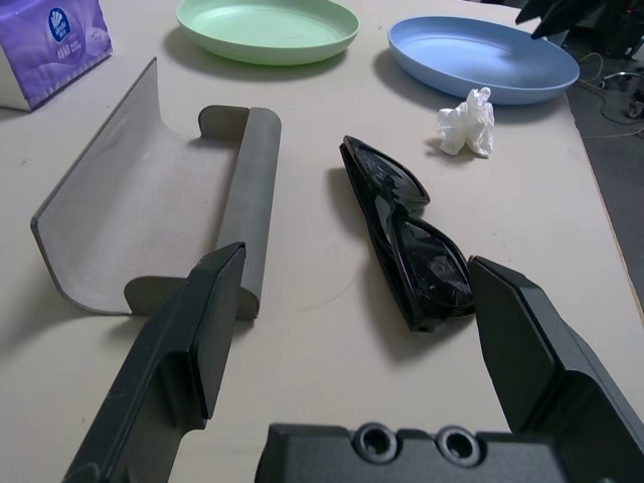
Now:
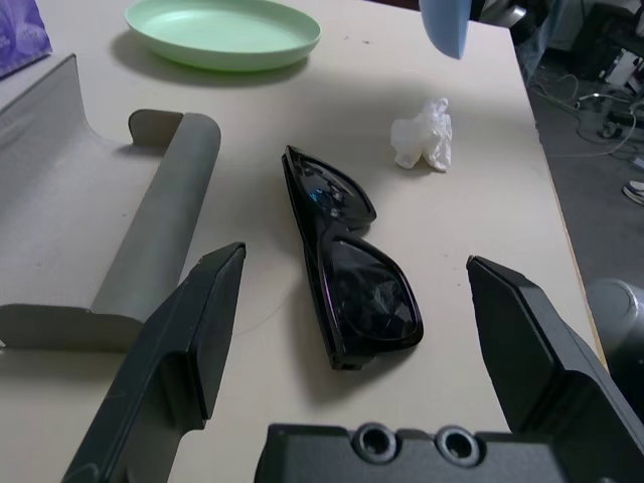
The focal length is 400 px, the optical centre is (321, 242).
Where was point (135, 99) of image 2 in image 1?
[193, 94]
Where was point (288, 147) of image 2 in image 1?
[346, 137]
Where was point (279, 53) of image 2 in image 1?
[323, 47]
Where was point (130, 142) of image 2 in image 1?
[198, 135]
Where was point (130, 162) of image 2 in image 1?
[202, 154]
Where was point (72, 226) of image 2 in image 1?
[163, 212]
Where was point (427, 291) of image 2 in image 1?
hidden
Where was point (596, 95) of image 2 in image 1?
[622, 73]
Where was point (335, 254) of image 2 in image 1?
[403, 232]
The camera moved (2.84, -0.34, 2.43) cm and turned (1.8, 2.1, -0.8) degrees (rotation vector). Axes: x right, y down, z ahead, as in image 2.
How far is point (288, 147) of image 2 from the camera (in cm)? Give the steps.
Same point in image 1: (346, 137)
Lens distortion: small
Without the rotation = (346, 137) rotated by (-1.8, -2.1, 0.8) degrees = (333, 151)
Parallax in x = 333 − 288 = 45 px
Pixels from centre = 333 − 321 = 12 px
Depth = (focal length × move right − pixels from centre × move ahead) / parallax = (400 × 2.84 − 12 × 2.43) / 45 = (1136 − 29.16) / 45 = 1106.84 / 45 = 24.6 cm
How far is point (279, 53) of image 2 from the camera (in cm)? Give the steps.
Same point in image 1: (323, 47)
Lens distortion: small
Without the rotation = (323, 47) rotated by (-1.8, -2.1, 0.8) degrees = (311, 62)
Parallax in x = 311 − 279 = 32 px
Pixels from centre = 311 − 321 = -10 px
Depth = (focal length × move right − pixels from centre × move ahead) / parallax = (400 × 2.84 − (-10) × 2.43) / 32 = (1136 − (-24.3)) / 32 = 1160.3 / 32 = 36.3 cm
